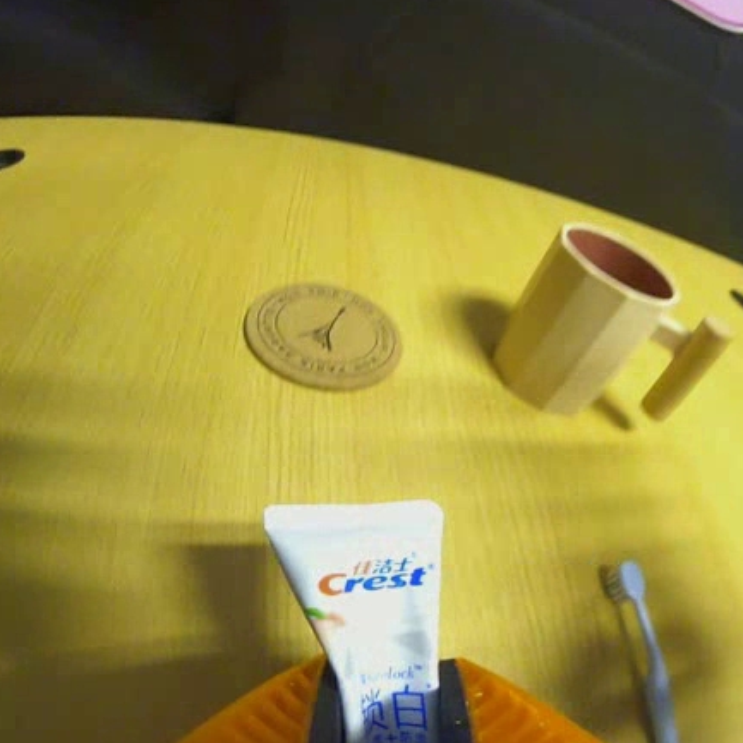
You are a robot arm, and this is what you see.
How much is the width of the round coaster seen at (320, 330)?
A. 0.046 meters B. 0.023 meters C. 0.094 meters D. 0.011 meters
C
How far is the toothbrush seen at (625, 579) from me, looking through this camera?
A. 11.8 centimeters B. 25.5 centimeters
B
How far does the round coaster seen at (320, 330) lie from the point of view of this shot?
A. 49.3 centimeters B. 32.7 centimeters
B
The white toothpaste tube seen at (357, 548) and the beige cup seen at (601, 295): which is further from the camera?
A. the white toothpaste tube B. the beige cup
B
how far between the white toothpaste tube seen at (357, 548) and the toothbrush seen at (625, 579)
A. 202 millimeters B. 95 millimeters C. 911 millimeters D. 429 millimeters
A
